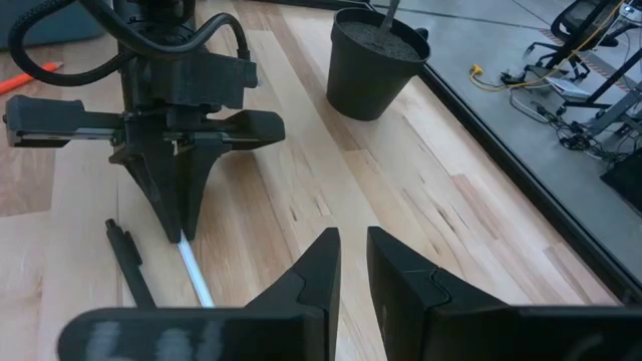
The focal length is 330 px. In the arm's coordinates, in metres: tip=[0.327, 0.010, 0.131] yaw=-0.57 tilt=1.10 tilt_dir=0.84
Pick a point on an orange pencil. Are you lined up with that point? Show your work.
Orange pencil: at (18, 80)
Going straight down, the gripper lands at: (272, 350)
Offset right in the image ≈ -0.265 m
Offset up in the image ≈ 0.216 m
Image right, in the arm's axes = (cos(yaw), sin(yaw)) = (cos(-0.57), sin(-0.57)) = (0.842, -0.540)
Image up, in the arm's axes = (-sin(yaw), cos(yaw)) = (0.540, 0.842)
Move = offset right × image right + offset up × image up = -0.265 × (0.842, -0.540) + 0.216 × (0.540, 0.842) = (-0.106, 0.325) m
Goal = tip + move = (0.327, 0.010) + (-0.106, 0.325) = (0.221, 0.335) m
Length of the move = √((-0.106)² + 0.325²) = 0.342 m
Lined up (within 0.02 m)? 0.342 ≥ 0.02, so no
